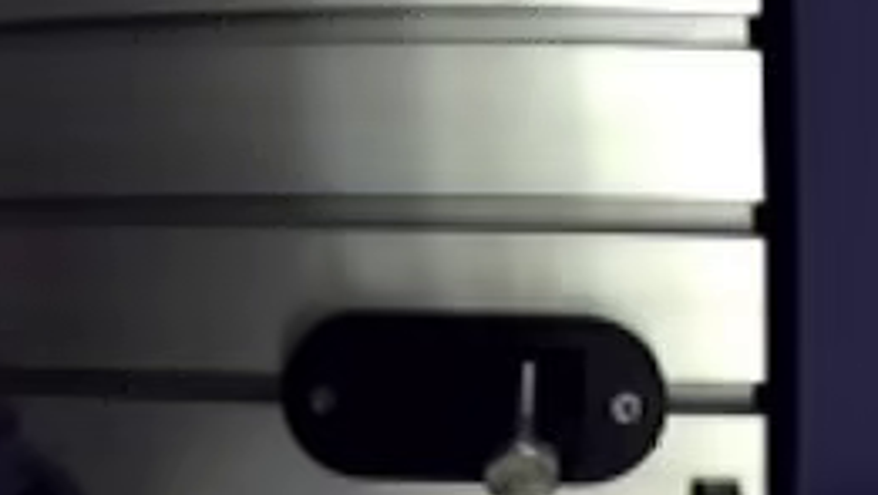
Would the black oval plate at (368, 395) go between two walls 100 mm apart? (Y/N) Y
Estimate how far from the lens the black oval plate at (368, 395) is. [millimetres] 340 mm
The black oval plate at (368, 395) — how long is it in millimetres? 103 mm
